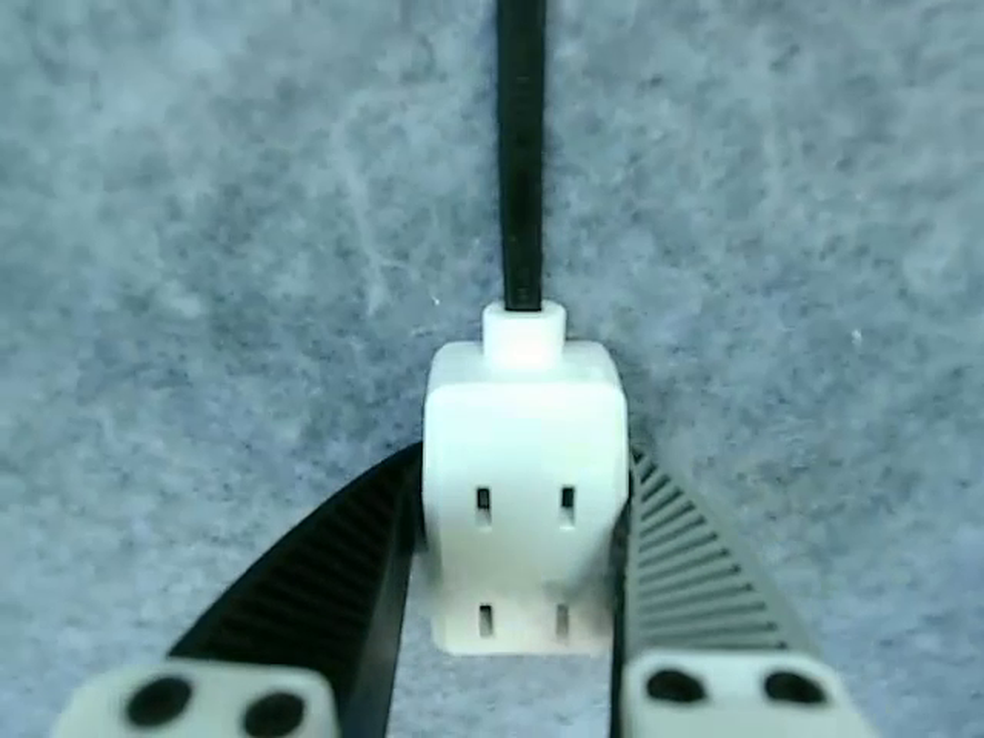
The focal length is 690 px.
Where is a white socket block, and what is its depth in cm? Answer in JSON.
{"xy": [525, 408], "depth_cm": 10.3}
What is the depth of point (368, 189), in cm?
10.0
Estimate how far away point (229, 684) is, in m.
0.074
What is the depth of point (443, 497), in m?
0.108
